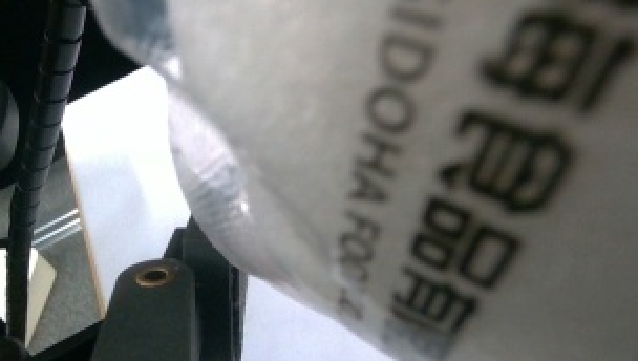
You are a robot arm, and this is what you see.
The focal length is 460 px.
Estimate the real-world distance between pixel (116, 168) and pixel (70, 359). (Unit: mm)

249 millimeters

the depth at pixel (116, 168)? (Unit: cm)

29.9 centimeters

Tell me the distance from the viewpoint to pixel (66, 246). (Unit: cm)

113.6 centimeters

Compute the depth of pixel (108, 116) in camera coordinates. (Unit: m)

0.336 meters

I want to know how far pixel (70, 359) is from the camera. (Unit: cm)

7.3 centimeters

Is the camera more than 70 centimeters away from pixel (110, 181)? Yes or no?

no

